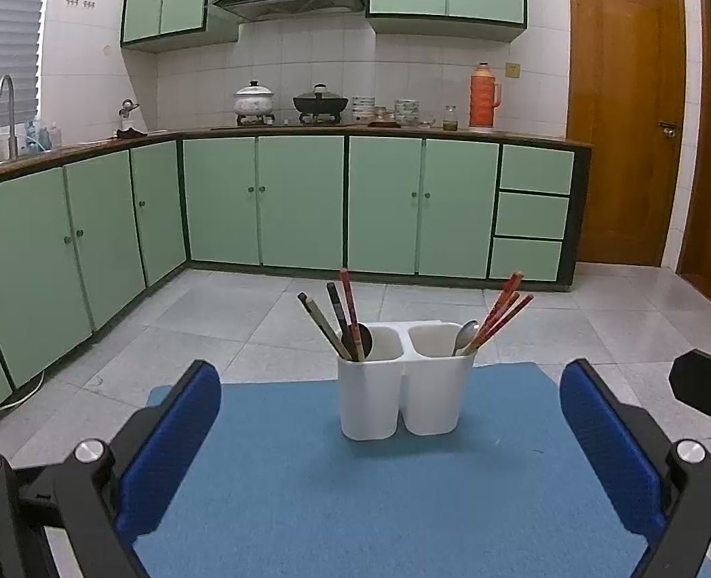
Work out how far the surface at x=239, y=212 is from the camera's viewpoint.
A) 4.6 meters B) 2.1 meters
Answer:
B) 2.1 meters
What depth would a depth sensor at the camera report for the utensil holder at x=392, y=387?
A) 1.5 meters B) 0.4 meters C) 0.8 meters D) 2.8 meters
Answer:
B) 0.4 meters
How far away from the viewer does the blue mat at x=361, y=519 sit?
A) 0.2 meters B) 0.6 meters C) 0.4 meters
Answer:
C) 0.4 meters
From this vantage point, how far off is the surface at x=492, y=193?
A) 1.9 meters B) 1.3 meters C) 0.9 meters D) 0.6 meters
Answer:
A) 1.9 meters
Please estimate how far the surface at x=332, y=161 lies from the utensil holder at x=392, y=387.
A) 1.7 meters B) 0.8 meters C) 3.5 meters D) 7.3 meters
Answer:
A) 1.7 meters
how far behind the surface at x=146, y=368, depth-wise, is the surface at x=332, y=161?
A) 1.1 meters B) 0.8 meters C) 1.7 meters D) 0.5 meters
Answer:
D) 0.5 meters
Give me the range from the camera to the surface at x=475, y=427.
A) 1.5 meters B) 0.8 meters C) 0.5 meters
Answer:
C) 0.5 meters
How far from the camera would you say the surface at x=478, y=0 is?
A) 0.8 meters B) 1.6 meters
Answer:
B) 1.6 meters
